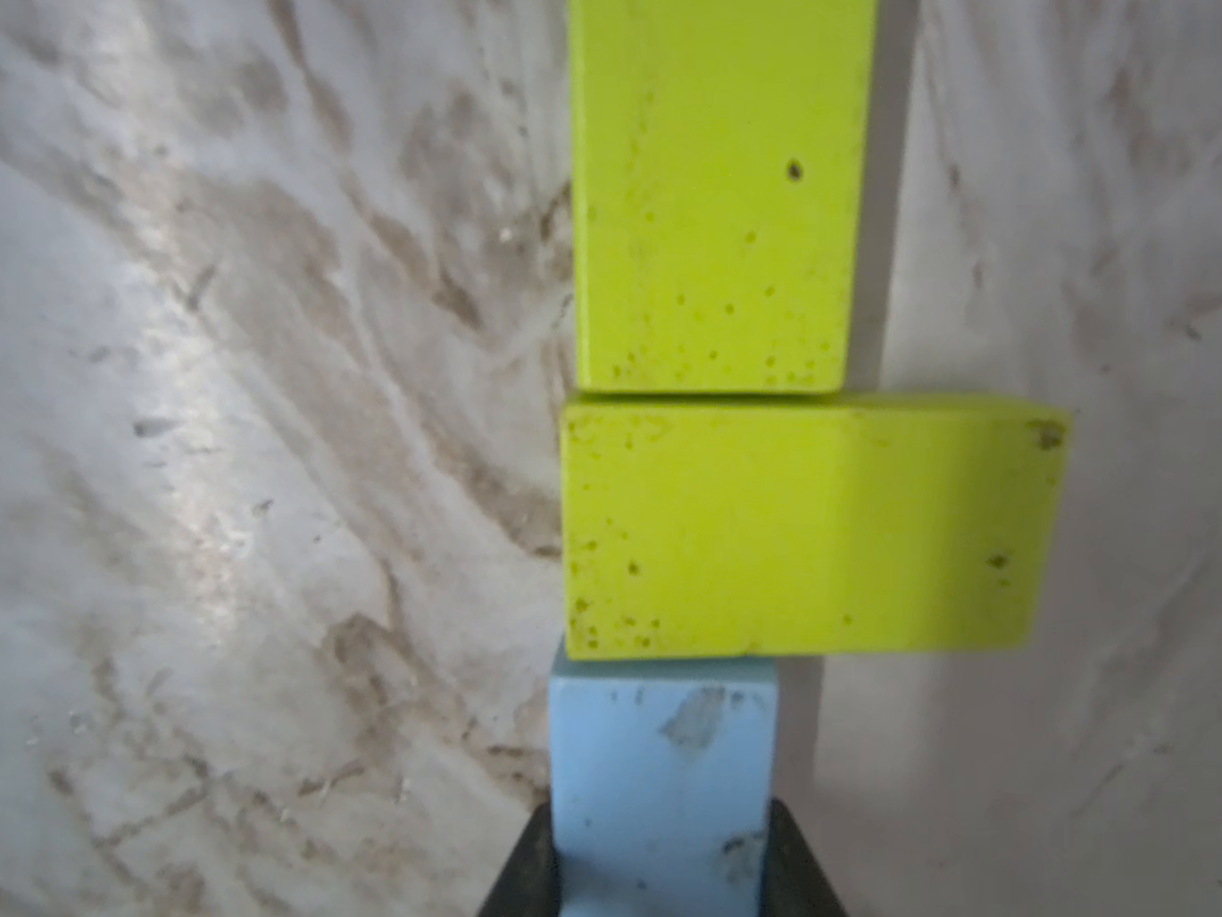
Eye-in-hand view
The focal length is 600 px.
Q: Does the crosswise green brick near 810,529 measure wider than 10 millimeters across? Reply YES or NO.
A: YES
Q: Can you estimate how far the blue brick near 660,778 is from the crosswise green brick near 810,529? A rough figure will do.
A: 35 millimeters
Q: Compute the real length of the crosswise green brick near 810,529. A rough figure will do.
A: 59 millimeters
